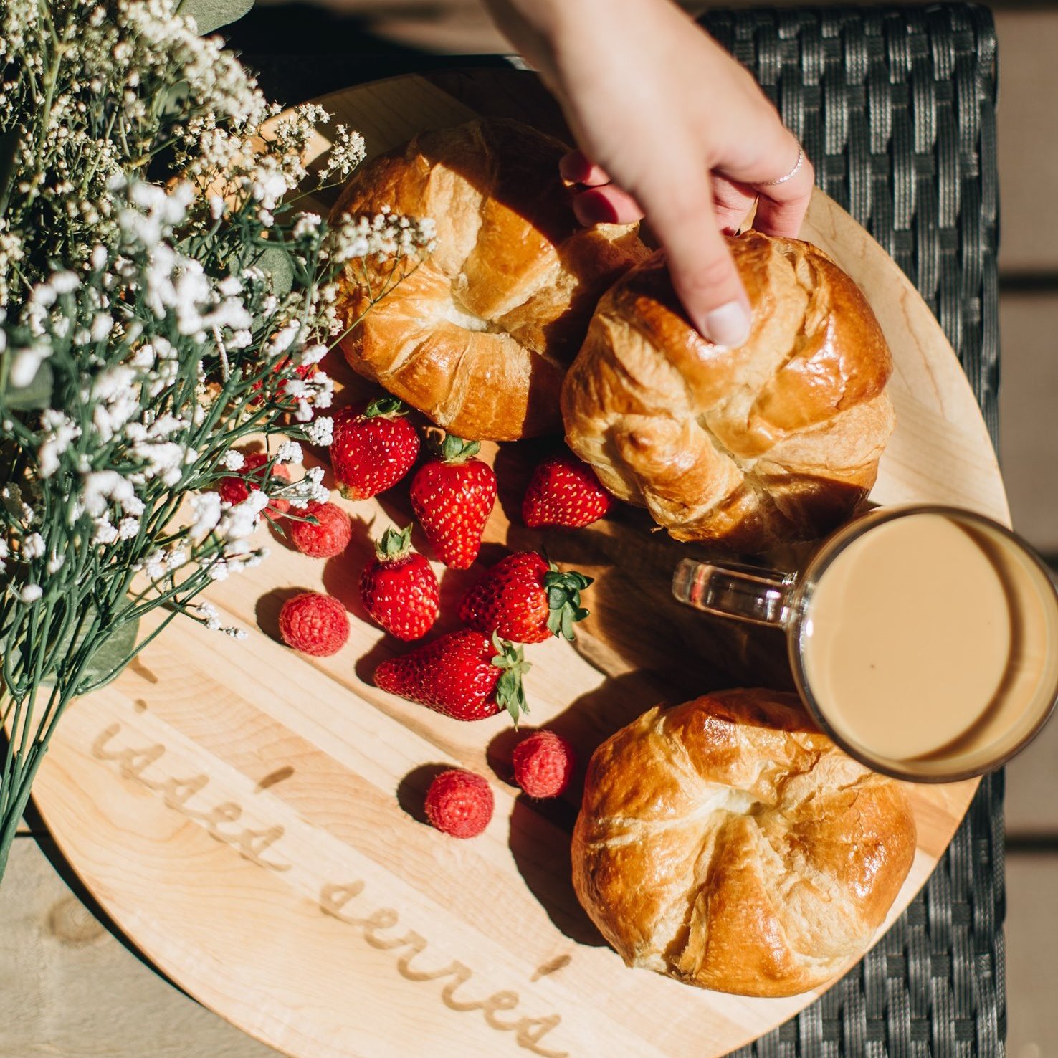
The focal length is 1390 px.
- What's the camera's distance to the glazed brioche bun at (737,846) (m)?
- 0.419 m
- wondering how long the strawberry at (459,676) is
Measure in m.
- 0.047 m
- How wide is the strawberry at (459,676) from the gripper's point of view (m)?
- 0.029 m
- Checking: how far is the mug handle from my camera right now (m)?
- 0.404 m
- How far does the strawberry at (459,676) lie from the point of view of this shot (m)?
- 0.436 m
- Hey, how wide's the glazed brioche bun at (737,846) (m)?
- 0.099 m
